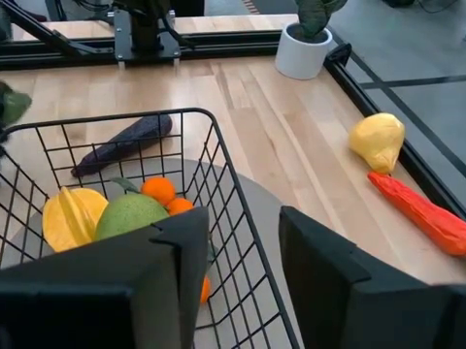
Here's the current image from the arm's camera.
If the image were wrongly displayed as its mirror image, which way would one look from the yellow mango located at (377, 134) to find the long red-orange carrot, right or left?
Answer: left
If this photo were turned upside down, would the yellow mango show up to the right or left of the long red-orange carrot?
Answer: right
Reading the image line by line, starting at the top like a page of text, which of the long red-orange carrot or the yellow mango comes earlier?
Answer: the yellow mango
